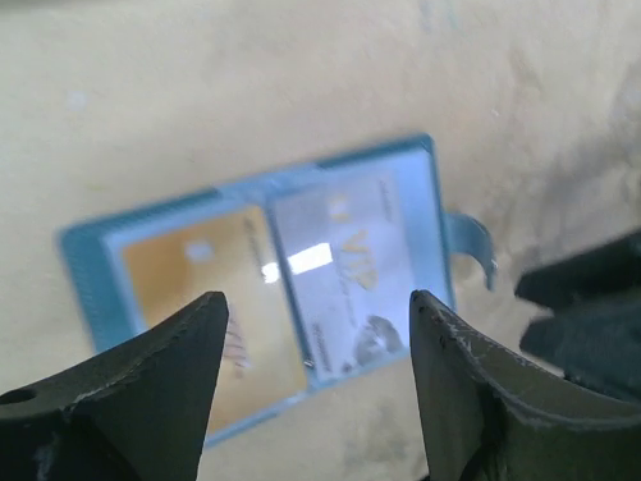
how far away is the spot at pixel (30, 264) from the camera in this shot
17.6 centimetres
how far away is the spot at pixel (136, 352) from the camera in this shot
9.6 centimetres
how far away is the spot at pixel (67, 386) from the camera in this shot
8.0 centimetres
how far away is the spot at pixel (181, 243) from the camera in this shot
18.9 centimetres
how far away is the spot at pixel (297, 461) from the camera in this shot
24.0 centimetres
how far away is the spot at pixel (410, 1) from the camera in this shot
21.5 centimetres
